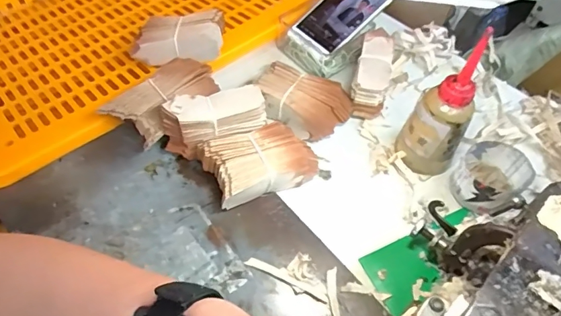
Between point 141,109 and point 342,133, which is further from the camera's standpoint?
point 342,133

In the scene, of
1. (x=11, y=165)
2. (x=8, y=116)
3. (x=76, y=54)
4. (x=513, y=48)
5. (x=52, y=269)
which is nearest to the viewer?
(x=52, y=269)

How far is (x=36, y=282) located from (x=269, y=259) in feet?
0.804

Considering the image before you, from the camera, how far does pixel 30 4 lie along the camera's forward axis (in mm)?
721

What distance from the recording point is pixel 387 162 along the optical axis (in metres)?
0.543

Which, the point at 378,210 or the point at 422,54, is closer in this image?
the point at 378,210

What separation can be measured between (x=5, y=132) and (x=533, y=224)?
1.806 ft

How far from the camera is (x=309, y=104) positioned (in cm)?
54.5

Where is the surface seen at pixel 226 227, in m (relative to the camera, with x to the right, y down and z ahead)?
(-0.059, 0.075, 0.487)

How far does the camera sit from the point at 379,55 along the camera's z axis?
580mm

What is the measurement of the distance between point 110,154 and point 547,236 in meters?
0.444

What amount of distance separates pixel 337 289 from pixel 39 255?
0.918 ft

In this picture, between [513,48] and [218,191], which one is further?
[513,48]

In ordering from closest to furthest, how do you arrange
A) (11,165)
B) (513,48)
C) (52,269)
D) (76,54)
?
1. (52,269)
2. (11,165)
3. (76,54)
4. (513,48)

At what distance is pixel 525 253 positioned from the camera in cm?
34.3

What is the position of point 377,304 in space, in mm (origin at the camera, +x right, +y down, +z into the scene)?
(96, 145, 454)

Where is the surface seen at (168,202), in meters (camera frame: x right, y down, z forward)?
(-0.125, 0.049, 0.499)

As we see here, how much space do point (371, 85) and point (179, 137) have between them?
0.233m

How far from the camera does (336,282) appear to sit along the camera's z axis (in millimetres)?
458

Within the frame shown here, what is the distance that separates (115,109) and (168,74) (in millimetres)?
73

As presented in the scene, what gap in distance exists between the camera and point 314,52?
603 millimetres

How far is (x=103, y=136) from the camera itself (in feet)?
1.747

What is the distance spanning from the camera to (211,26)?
582 mm
